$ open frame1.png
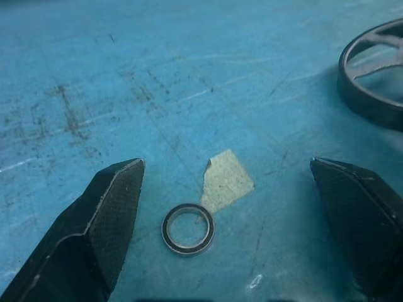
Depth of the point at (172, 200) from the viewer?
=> about 0.106 metres
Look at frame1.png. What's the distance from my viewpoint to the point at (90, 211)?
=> about 0.064 metres
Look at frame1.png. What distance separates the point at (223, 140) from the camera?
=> about 0.127 metres
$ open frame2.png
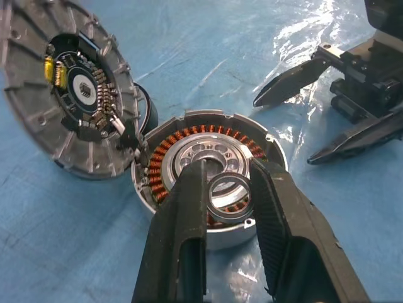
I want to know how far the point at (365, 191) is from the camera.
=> about 0.165 metres
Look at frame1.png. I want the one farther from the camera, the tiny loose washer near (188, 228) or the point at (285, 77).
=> the point at (285, 77)
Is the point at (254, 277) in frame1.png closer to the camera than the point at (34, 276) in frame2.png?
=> yes
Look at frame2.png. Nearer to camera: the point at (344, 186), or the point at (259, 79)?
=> the point at (344, 186)
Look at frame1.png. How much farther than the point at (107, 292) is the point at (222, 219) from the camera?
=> about 0.027 metres
